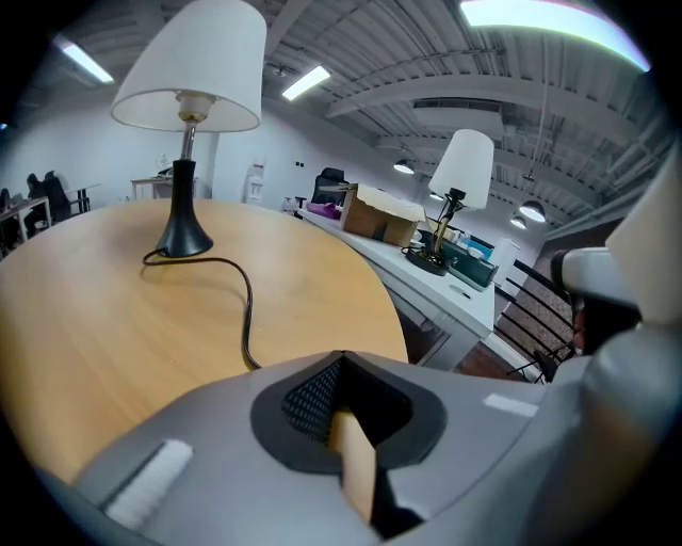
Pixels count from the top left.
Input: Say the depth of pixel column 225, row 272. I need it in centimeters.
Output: 18 centimeters
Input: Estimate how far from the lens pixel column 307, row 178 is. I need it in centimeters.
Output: 366 centimeters
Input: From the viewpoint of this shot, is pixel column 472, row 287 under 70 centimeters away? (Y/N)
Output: Y
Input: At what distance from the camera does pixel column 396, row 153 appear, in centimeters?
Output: 463 centimeters
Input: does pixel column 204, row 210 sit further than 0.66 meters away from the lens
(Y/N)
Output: N
